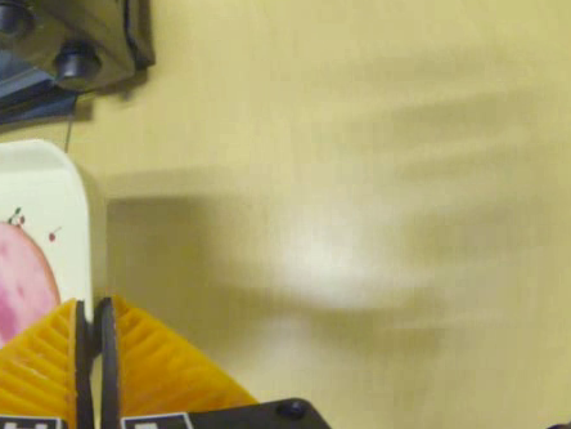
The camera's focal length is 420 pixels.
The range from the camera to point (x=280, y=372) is 261mm.
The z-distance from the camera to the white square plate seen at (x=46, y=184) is 155mm.
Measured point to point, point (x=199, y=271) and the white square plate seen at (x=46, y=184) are 149mm apart.
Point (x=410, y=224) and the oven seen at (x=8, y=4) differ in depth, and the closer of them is the oven seen at (x=8, y=4).
